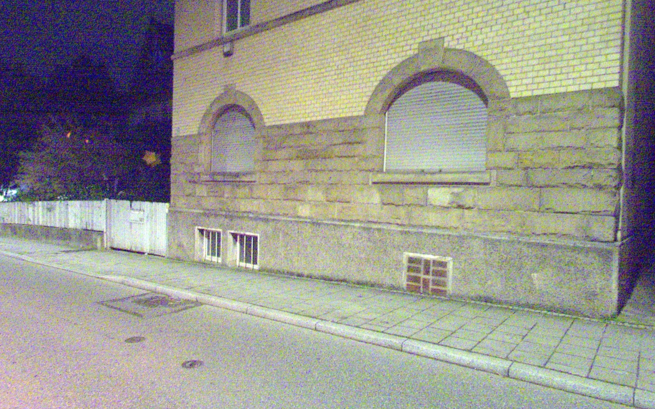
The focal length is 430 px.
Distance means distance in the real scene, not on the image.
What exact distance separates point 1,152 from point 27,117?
2.88 meters

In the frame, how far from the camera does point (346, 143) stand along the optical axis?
7452 mm

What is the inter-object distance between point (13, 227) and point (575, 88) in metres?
21.0

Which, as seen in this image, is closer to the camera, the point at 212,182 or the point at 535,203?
the point at 535,203

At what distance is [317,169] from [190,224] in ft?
13.0

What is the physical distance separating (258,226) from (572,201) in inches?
215

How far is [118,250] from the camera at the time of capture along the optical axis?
1296 centimetres

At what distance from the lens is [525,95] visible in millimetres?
5745

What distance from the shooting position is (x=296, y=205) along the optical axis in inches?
319

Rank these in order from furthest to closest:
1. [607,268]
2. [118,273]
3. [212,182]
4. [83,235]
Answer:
[83,235] > [212,182] > [118,273] > [607,268]

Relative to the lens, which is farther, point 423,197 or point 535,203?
point 423,197

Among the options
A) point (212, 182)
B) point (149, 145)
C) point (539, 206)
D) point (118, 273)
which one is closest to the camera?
point (539, 206)

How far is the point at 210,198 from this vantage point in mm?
9731

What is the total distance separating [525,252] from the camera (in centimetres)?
577

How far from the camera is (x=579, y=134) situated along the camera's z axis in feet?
17.7

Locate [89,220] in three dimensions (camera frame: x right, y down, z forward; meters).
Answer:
(-7.75, 0.51, 13.46)

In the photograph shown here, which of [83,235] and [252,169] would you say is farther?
[83,235]

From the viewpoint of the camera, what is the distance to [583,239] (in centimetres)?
535

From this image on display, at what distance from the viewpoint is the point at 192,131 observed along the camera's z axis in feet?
33.0

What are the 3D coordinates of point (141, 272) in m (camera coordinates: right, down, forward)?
(-3.95, 1.40, 8.88)

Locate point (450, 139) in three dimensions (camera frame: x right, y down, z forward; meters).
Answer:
(1.82, -0.95, 6.57)

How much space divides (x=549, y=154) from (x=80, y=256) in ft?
37.9

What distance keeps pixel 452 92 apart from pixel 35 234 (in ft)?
55.1
